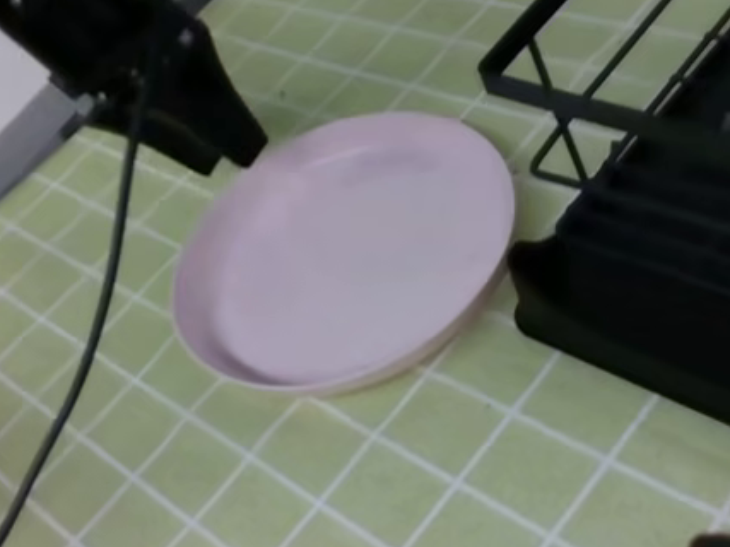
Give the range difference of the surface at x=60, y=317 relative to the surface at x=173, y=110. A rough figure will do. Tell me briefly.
91 millimetres, approximately.
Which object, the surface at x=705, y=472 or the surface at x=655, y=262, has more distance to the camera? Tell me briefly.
My answer is the surface at x=655, y=262.
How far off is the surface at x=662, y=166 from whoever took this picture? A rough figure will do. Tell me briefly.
482 millimetres.
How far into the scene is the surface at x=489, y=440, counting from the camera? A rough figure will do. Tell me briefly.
Estimated at 430 millimetres.
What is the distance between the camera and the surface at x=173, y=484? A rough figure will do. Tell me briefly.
I'd say 476 millimetres.
